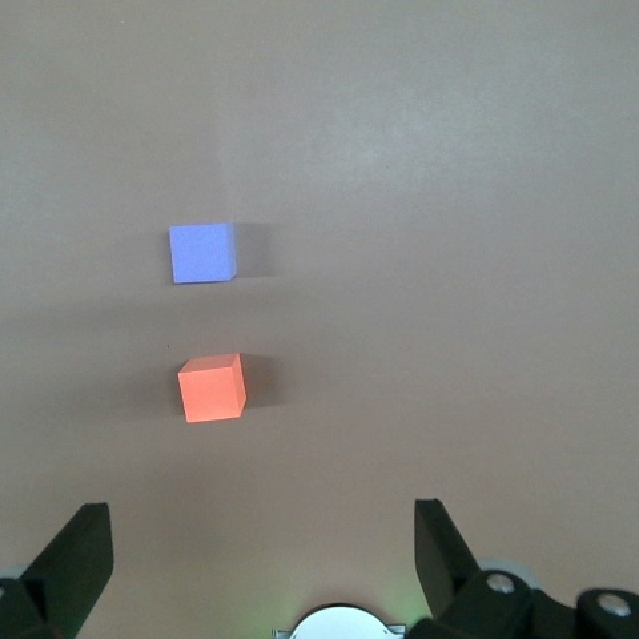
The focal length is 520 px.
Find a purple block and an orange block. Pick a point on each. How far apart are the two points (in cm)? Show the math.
Purple block: pixel (201, 254), depth ≈ 54.7 cm
Orange block: pixel (212, 388), depth ≈ 57.5 cm
Gap in the image plane ≈ 14.5 cm
Depth gap = 57.5 − 54.7 = 2.8 cm
Distance = √(gap in the image plane² + depth gap²) = √(14.5² + 2.8²) = 14.8 cm
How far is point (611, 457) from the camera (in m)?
0.646
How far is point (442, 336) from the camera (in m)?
0.619
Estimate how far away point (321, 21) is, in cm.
54.5
